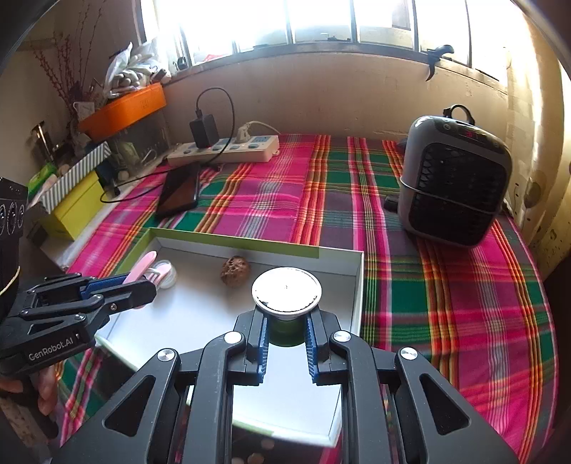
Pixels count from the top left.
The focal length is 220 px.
Q1. Is pixel 393,135 farther from the camera than pixel 413,278, or is it the other way around?
A1. pixel 393,135

Q2. Would you say pixel 146,203 or pixel 358,105 is farther from the camera?
A2. pixel 358,105

Q3. Of pixel 375,188 and pixel 251,93, which lies nearer to the camera?
A3. pixel 375,188

Q4. At what distance from the camera does pixel 204,324 appear? Roughly is fine.
A4. 18 centimeters

Q5. What is the Euclidean distance between pixel 413,278 and pixel 393,135? Roughly is fine.
A5. 38 centimeters

